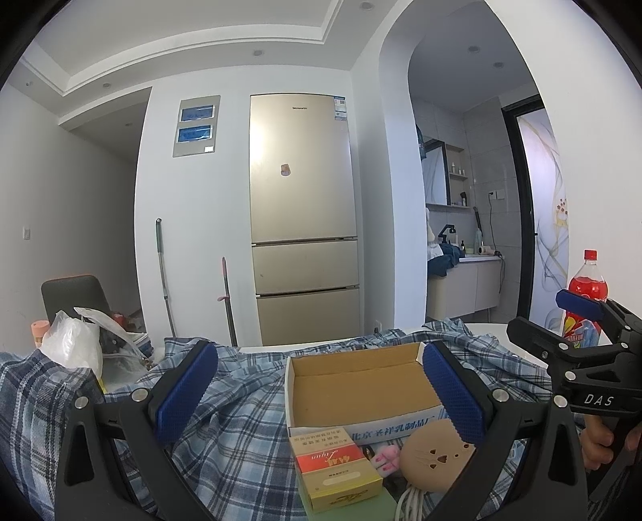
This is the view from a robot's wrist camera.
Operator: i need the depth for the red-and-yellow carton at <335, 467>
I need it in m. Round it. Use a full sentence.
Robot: The red-and-yellow carton at <335, 467> is at a depth of 0.15m.
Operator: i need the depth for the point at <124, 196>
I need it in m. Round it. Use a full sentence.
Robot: The point at <124, 196> is at a depth of 2.64m.
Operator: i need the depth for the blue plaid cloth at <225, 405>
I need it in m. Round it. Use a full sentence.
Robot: The blue plaid cloth at <225, 405> is at a depth of 0.29m.
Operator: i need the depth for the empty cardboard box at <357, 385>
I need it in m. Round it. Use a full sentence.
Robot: The empty cardboard box at <357, 385> is at a depth of 0.36m.
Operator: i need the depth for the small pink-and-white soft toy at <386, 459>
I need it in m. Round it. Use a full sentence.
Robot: The small pink-and-white soft toy at <386, 459> is at a depth of 0.18m.
